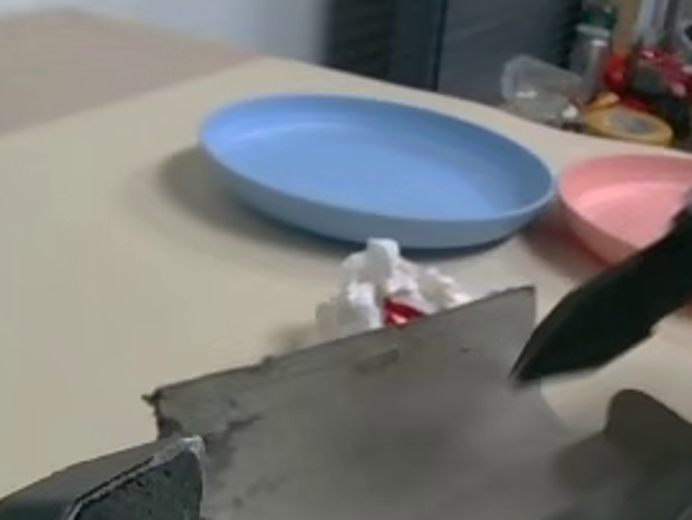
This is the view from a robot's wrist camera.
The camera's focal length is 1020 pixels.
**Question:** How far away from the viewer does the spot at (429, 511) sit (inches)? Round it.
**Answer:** Estimated at 12in.

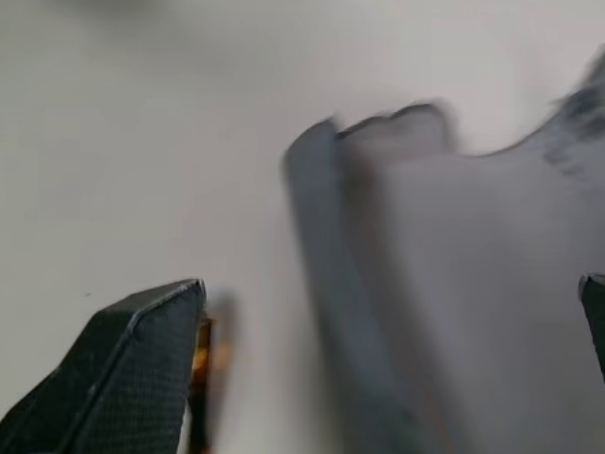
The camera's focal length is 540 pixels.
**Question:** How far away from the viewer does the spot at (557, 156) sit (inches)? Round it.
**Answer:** Estimated at 7in.

